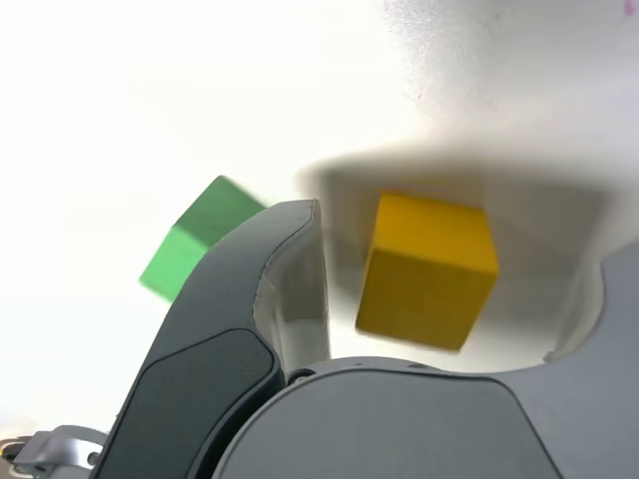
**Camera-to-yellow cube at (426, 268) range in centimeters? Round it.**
12 cm

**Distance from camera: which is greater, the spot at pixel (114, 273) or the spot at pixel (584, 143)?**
the spot at pixel (114, 273)

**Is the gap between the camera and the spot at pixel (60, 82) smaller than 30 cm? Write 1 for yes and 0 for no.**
1

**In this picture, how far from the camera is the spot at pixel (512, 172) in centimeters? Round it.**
14 cm

